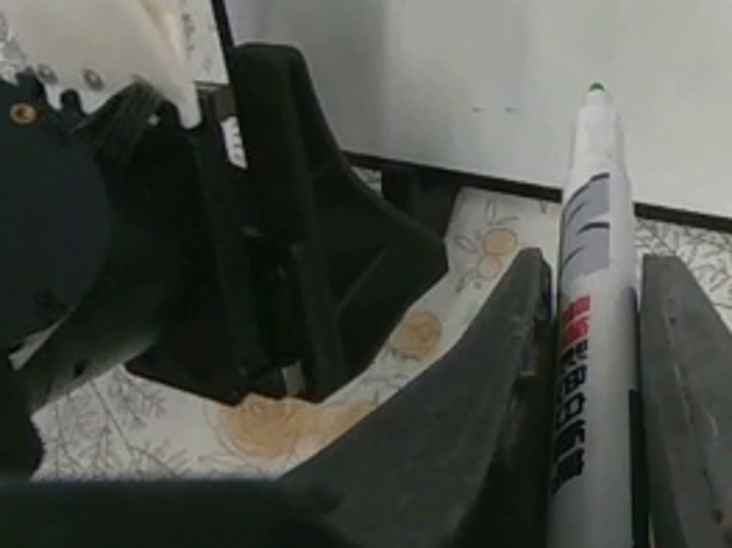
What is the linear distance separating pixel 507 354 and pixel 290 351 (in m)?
0.237

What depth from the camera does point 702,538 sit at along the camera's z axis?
68mm

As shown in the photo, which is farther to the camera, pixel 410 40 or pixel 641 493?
pixel 410 40

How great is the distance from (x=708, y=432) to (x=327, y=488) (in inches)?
1.14

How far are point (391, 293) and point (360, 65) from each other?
8.4 centimetres

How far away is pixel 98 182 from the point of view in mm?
244

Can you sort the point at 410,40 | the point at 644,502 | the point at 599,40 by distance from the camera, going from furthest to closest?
the point at 410,40
the point at 599,40
the point at 644,502

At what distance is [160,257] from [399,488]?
0.787ft

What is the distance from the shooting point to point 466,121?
0.404 m

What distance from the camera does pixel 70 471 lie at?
0.473 metres

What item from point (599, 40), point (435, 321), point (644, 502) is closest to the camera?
point (644, 502)

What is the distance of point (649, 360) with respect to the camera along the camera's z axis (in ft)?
0.366

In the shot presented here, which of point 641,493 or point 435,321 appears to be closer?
point 641,493

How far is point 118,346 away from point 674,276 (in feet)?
0.677

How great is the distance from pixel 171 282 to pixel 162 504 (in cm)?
28.7

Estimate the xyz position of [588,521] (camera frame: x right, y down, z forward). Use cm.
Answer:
(1.9, 2.0, 10.0)

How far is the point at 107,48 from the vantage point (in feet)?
1.010

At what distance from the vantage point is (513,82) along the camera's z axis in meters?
0.384

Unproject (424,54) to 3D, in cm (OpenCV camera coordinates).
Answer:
(2.0, -7.3, 39.9)

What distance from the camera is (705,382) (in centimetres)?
9.9

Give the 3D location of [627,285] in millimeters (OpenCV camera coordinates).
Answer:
(30, 1, 138)

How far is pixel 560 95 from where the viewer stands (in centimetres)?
37.6
